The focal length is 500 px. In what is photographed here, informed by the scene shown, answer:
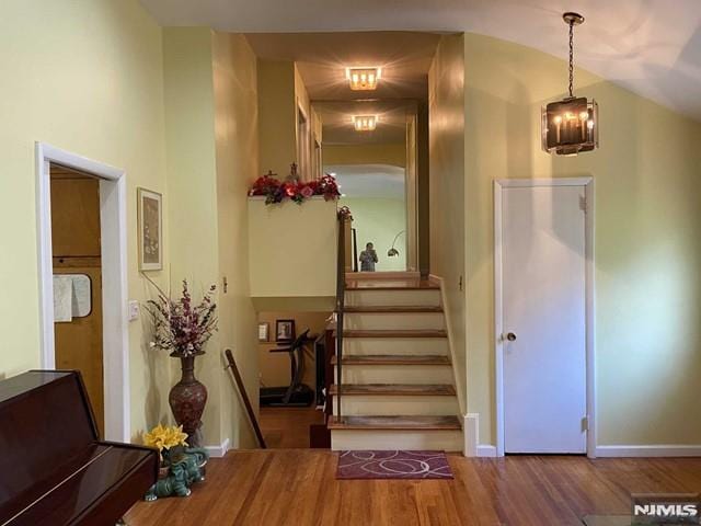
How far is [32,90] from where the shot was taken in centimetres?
214

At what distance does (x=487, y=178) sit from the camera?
145 inches

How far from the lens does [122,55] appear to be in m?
3.01

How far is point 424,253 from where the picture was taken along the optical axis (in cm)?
754

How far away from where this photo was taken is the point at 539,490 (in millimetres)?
3145

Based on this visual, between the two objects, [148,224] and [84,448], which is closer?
[84,448]

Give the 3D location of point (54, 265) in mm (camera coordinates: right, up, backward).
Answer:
(-1868, -17, -3162)

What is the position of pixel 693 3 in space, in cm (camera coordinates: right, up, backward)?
(176, 133, -257)

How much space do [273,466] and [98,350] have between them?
4.64 feet

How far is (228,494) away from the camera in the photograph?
3.08 meters

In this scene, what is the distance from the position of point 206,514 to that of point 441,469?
156 cm

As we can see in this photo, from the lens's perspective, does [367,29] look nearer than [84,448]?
No

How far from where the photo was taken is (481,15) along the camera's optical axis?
132 inches

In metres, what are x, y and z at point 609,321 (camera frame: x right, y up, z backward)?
(1.90, -0.43, -3.68)

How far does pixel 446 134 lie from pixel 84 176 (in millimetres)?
2974

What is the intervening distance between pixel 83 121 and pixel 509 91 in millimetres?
2819

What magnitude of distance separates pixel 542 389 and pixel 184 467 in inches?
99.6

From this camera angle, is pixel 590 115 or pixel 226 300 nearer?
pixel 590 115

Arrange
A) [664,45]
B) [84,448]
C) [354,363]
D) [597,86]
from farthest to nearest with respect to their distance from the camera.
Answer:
[354,363] → [597,86] → [664,45] → [84,448]

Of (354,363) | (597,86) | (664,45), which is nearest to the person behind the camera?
(664,45)

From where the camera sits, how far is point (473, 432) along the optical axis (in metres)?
3.70

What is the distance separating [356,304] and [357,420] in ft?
4.71

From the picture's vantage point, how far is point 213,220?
364cm
